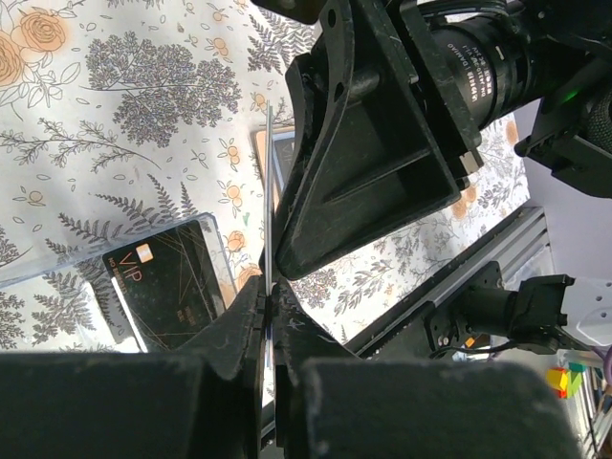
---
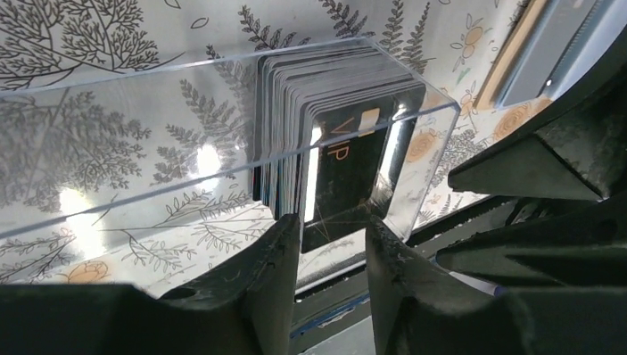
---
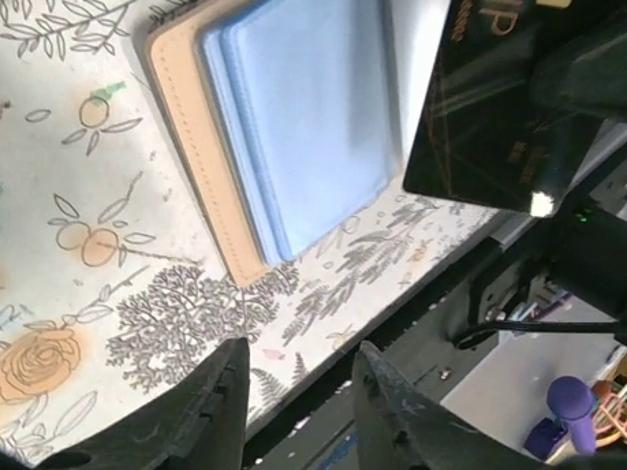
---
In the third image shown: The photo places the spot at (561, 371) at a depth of 678 mm.
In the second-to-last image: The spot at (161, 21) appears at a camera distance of 135 mm.
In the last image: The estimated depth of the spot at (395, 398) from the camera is 100 mm.
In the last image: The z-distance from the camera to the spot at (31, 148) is 150 mm.
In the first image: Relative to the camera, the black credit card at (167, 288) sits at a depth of 277 mm.
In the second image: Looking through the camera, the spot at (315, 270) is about 319 mm away.
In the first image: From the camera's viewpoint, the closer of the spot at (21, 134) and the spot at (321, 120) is the spot at (321, 120).
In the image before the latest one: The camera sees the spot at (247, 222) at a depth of 232 mm.
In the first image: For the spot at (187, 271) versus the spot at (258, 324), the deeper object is the spot at (187, 271).
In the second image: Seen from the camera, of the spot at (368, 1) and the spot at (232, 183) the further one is the spot at (232, 183).
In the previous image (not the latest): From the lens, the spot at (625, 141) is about 154 mm away.
